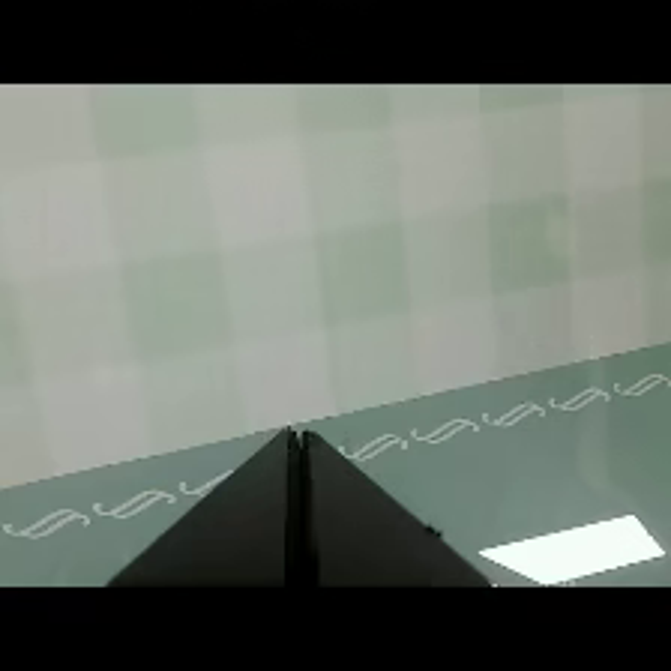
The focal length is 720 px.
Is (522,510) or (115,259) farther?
(522,510)

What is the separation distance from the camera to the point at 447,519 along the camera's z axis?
13.17 inches

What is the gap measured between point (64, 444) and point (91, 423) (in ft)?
0.04

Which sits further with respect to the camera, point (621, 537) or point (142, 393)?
point (621, 537)

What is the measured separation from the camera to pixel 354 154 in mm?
293

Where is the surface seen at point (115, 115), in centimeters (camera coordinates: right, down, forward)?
(-7.3, -8.6, 26.8)

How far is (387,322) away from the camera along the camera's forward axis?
1.014ft

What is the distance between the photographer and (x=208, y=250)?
28.5cm

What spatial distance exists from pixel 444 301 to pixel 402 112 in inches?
3.20

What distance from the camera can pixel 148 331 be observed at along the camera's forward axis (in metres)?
0.28

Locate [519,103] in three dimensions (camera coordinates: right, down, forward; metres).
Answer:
(0.088, -0.104, 0.307)

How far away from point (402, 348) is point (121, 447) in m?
0.12

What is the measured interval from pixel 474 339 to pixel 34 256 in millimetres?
187

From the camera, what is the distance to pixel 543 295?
0.33 m

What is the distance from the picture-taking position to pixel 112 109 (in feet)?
0.88

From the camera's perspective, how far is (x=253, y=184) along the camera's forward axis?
0.935 feet

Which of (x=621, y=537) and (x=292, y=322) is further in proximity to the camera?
(x=621, y=537)

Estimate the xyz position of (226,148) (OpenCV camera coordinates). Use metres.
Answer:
(-0.034, -0.077, 0.280)

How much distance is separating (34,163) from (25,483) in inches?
4.86

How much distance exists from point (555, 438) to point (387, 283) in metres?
0.12

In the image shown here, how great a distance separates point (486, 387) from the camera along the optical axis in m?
0.33
